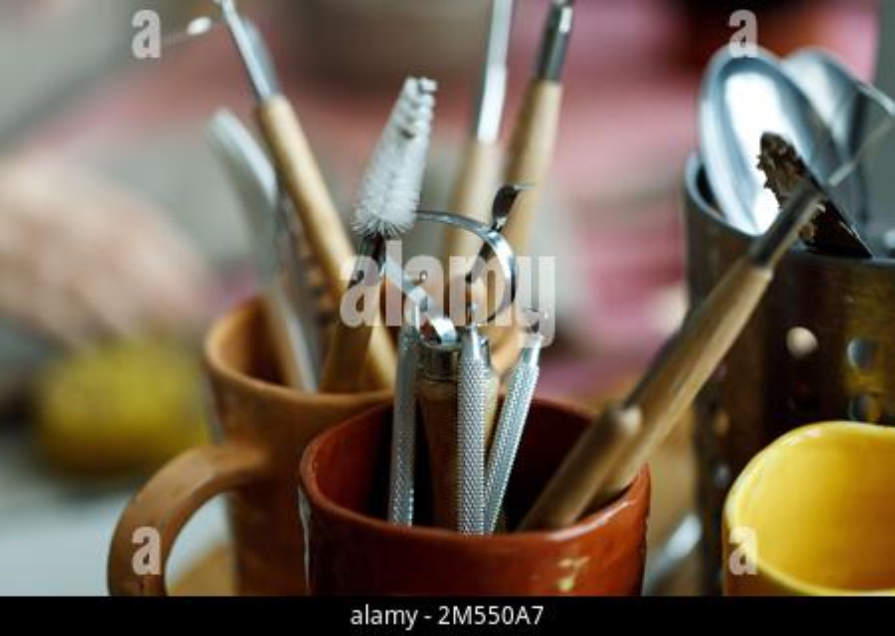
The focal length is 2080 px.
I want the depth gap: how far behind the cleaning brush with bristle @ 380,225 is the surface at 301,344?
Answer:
11.3 cm
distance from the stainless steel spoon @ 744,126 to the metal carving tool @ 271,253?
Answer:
15.1 cm
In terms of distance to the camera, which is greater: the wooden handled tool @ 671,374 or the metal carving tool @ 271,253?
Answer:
The metal carving tool
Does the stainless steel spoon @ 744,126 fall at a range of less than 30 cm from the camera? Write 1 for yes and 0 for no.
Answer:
0
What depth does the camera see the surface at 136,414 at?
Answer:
93.9 cm
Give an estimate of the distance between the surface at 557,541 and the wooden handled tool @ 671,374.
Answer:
5.1 cm
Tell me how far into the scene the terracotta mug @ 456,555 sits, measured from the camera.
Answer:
50.5 cm
